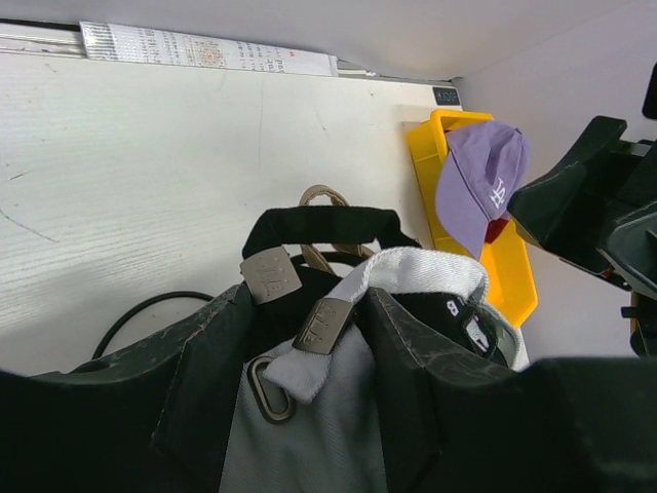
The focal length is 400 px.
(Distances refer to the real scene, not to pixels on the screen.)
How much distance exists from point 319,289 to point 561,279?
847 millimetres

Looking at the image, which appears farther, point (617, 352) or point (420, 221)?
point (617, 352)

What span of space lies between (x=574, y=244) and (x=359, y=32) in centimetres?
36.0

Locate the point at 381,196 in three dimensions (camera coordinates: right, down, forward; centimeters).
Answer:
(8.3, -7.3, 55.0)

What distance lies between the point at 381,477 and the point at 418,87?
67.0cm

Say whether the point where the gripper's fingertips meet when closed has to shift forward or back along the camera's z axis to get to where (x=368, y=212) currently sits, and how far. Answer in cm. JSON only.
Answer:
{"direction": "forward", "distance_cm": 2.7}

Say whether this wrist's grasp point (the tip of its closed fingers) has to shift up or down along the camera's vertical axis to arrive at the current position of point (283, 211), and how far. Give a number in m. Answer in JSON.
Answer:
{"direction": "up", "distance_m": 0.033}

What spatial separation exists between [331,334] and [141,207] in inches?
9.71

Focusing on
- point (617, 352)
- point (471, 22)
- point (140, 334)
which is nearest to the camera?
point (140, 334)

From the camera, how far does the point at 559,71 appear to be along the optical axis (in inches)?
29.07

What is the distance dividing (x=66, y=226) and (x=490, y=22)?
60.2 cm

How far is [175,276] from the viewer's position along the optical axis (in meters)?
0.328

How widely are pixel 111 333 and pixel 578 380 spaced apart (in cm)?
30.9

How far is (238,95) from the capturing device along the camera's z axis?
1.322ft

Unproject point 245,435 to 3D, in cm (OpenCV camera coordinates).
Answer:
(-2.3, 5.7, 12.4)

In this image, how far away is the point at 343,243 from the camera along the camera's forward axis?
173mm

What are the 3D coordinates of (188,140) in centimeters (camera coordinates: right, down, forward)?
(-11.7, -9.7, 35.5)

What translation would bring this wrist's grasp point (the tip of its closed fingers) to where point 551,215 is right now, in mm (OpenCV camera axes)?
(159, -40, 117)

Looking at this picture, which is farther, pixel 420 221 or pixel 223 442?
pixel 420 221

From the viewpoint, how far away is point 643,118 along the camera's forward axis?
2.238 feet

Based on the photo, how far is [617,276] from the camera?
257 mm

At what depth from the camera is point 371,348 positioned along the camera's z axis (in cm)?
13.4

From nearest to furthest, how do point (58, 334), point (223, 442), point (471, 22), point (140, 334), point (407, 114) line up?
1. point (223, 442)
2. point (58, 334)
3. point (140, 334)
4. point (471, 22)
5. point (407, 114)

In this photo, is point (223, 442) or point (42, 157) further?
point (42, 157)

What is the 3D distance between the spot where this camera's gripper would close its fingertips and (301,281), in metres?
0.005

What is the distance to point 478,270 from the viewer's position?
0.525ft

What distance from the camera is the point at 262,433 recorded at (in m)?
0.122
